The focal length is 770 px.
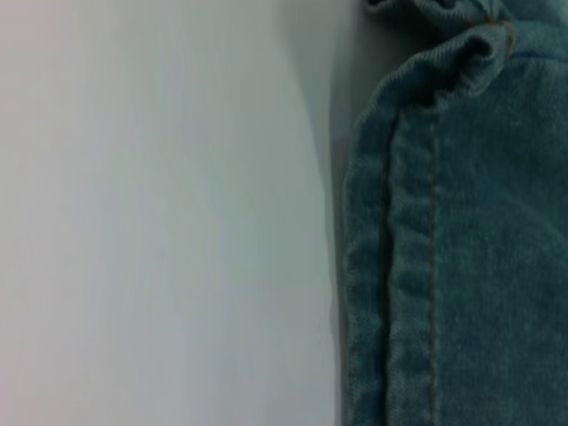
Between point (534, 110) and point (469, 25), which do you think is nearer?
point (469, 25)

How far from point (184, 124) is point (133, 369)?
5.5cm

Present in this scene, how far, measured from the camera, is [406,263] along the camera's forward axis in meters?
0.198

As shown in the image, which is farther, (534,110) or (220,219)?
(534,110)

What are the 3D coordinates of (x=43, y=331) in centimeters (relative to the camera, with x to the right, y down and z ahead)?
(-4.6, 2.3, 14.9)

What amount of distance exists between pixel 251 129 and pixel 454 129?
6.3 cm

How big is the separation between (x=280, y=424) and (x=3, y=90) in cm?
9.2

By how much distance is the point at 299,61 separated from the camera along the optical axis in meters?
0.196

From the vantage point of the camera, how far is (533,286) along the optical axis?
0.219m

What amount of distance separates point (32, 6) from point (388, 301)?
10.7 centimetres

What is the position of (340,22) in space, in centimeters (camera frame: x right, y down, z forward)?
(1.5, -5.1, 20.7)

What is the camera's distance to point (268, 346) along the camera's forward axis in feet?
0.580

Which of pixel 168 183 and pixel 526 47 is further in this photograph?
pixel 526 47

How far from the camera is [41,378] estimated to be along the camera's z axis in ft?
0.483

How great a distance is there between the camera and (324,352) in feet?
0.608

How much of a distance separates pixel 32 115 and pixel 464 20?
10.2 cm

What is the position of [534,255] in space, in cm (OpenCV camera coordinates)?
(7.2, 1.2, 22.0)

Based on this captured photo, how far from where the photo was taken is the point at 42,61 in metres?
0.158

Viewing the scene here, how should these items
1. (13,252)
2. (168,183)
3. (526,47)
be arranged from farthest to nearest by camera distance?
(526,47)
(168,183)
(13,252)

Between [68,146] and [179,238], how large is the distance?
0.098 feet

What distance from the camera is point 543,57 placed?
212 millimetres

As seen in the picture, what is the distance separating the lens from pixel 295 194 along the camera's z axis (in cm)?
18.9

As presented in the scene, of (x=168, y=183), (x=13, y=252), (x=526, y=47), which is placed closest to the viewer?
(x=13, y=252)
